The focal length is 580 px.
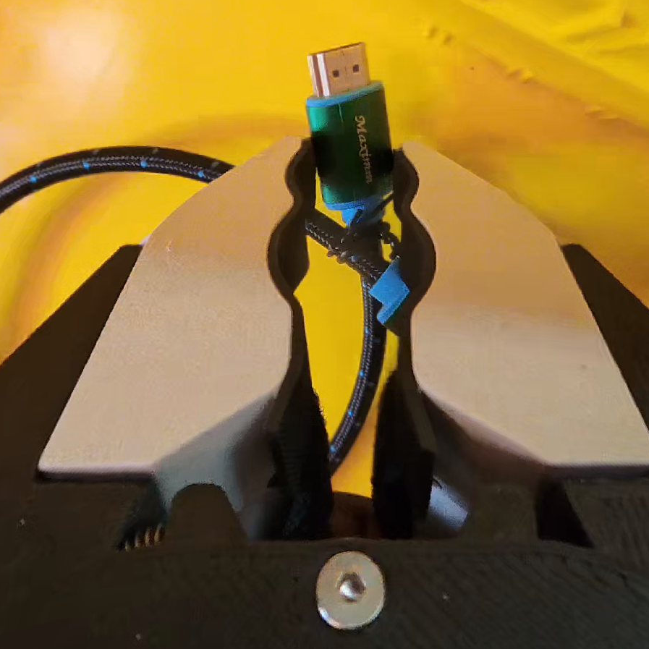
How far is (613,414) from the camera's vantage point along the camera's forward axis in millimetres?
70

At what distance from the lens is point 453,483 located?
0.260 ft

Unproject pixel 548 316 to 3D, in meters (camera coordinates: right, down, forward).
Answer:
(0.031, -0.002, 0.081)

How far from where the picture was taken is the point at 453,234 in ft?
0.311

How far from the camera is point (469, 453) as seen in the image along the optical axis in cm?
7.2

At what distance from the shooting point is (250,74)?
149mm

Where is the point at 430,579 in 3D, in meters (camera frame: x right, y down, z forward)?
(0.009, 0.021, 0.056)

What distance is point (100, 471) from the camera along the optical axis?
7.0cm

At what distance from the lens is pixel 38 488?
69 millimetres

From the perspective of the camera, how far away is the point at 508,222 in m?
0.096

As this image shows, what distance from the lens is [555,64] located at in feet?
0.361
